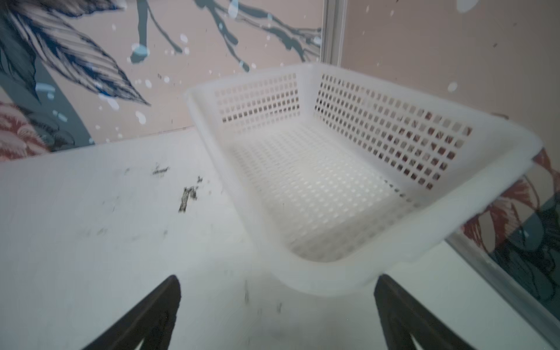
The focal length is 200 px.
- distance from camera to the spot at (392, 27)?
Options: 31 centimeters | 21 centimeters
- 31 centimeters
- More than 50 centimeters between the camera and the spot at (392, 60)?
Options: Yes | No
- No
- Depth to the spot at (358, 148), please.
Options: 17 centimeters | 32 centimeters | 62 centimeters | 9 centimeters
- 32 centimeters
